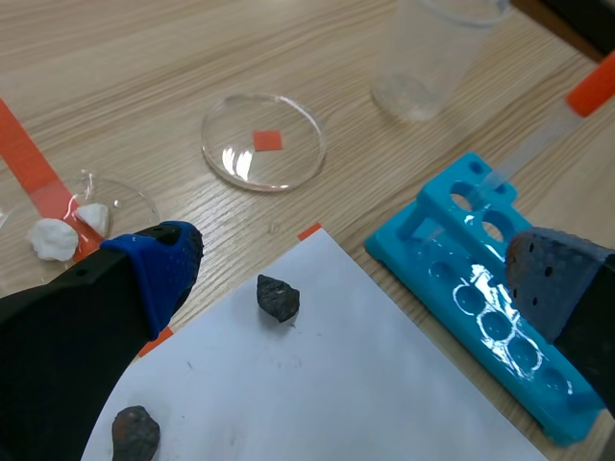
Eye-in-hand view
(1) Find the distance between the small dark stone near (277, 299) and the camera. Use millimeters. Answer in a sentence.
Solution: From the lens, the small dark stone near (277, 299) is about 209 millimetres away.
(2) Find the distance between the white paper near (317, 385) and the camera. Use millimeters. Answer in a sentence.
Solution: From the lens, the white paper near (317, 385) is about 207 millimetres away.
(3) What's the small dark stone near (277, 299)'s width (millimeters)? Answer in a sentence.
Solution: For the small dark stone near (277, 299), the width is 19 millimetres.
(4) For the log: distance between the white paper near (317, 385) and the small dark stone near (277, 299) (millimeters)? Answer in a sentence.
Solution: The segment joining the white paper near (317, 385) and the small dark stone near (277, 299) has a length of 52 millimetres.
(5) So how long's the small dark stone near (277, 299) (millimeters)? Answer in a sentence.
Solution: Judging from the image, the small dark stone near (277, 299) is about 27 millimetres long.
